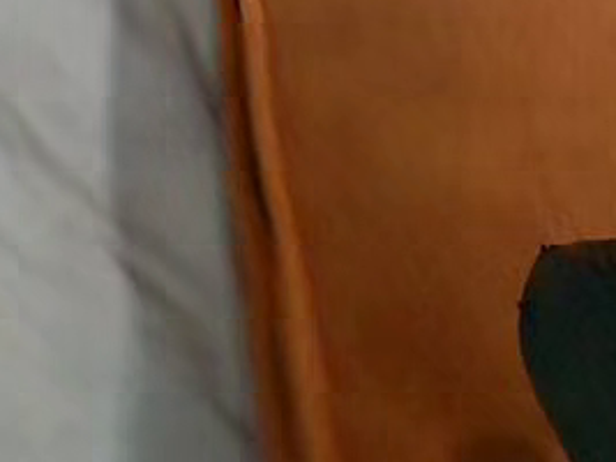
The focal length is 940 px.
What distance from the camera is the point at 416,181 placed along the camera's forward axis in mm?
170

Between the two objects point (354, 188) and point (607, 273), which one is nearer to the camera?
point (607, 273)

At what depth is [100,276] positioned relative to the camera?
206 millimetres

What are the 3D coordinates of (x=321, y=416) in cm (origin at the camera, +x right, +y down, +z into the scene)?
(0.2, 3.3, 16.8)

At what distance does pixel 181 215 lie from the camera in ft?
0.738

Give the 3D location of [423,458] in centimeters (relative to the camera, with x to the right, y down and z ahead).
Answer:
(1.7, 3.4, 14.6)

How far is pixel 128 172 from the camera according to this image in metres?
0.223

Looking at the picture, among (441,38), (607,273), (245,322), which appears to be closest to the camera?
(607,273)

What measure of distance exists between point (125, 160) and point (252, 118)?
3.7 cm

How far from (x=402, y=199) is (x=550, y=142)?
26 millimetres

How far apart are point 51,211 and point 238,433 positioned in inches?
2.54

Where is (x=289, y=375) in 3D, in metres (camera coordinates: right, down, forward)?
(-0.004, 0.027, 0.177)

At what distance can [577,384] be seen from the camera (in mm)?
96

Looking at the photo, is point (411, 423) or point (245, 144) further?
point (245, 144)

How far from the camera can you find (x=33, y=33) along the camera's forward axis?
8.98 inches

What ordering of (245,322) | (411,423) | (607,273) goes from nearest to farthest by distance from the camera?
(607,273) < (411,423) < (245,322)

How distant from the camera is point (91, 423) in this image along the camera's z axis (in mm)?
189

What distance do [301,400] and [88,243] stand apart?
0.219ft

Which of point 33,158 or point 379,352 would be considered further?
point 33,158

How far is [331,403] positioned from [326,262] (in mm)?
27

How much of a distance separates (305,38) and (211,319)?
0.067 m

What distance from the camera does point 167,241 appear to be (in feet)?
0.719

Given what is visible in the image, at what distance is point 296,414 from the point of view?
0.565 feet
